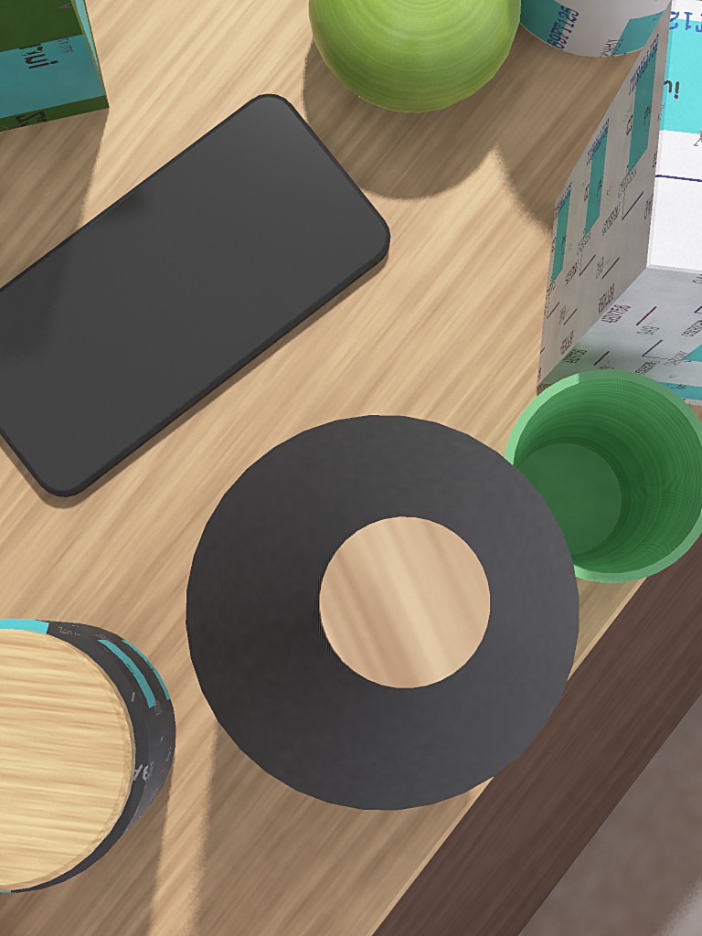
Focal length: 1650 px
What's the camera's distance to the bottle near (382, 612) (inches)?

11.4 inches

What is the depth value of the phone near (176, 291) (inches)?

23.7 inches

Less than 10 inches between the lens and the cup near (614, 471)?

No

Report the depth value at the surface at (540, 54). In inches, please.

24.5 inches

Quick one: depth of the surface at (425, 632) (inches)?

11.4 inches

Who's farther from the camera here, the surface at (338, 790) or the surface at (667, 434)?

The surface at (667, 434)

